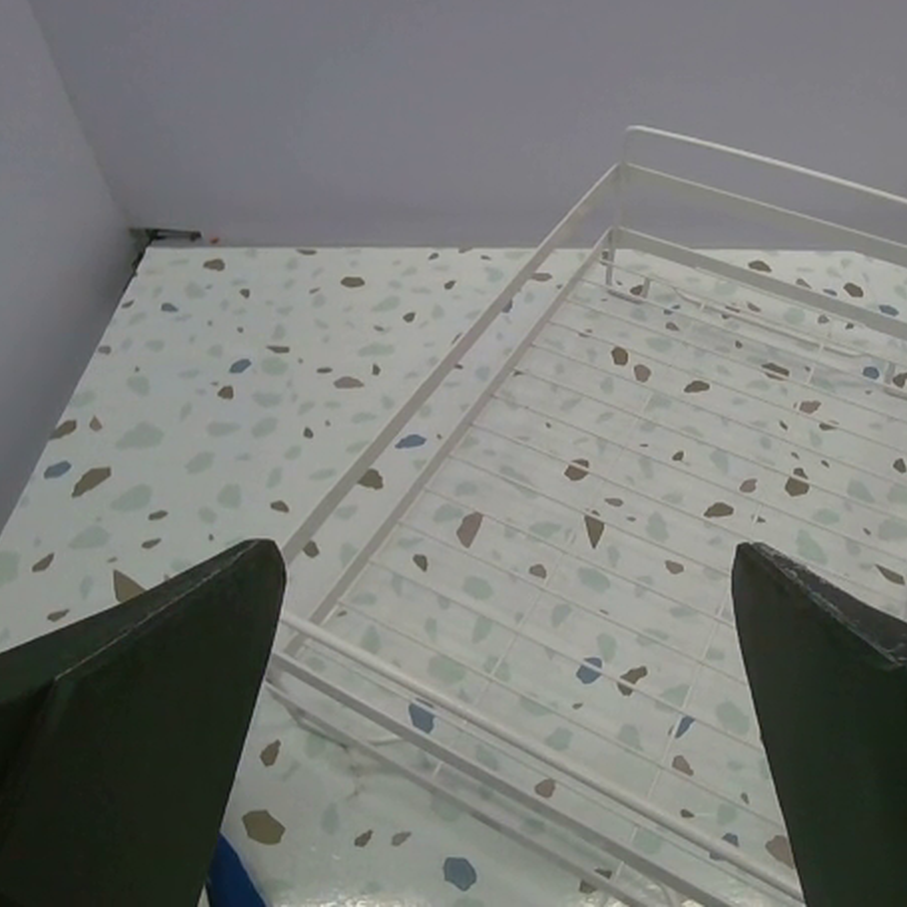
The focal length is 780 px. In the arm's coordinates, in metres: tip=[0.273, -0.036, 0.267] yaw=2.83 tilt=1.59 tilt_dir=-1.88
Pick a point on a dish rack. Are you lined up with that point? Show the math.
Dish rack: at (557, 686)
Where the gripper would land if lowered straight down: (516, 895)
Error right in the picture: about 0.019 m
Error up in the picture: about 0.095 m
Picture right, in the arm's axes = (cos(yaw), sin(yaw)) = (cos(2.83), sin(2.83)) = (-0.952, 0.307)
Picture up, in the arm's axes = (-sin(yaw), cos(yaw)) = (-0.307, -0.952)
Move = error right * picture right + error up * picture up = 0.019 * (-0.952, 0.307) + 0.095 * (-0.307, -0.952) = (-0.047, -0.085) m
Goal = tip + move = (0.273, -0.036) + (-0.047, -0.085) = (0.226, -0.121) m
Distance to move = sqrt((-0.047)^2 + (-0.085)^2) = 0.097 m
Lined up (within 0.02 m)? 0.097 >= 0.02, so no
